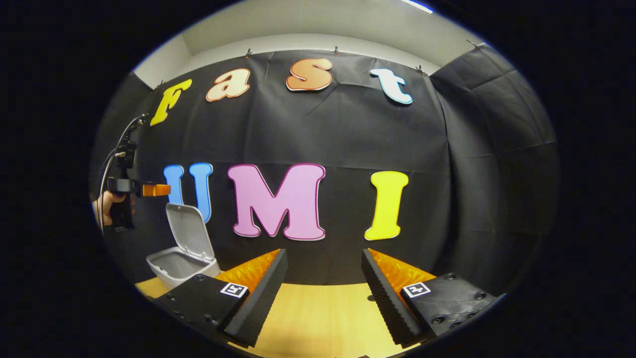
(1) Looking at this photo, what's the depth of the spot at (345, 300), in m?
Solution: about 0.471 meters
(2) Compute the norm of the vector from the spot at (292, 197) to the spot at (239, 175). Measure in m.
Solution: about 0.215 meters
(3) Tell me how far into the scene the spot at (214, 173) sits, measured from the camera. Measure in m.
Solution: about 0.517 meters
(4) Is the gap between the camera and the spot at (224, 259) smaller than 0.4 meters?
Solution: no
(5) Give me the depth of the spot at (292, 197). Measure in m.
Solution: about 0.519 meters
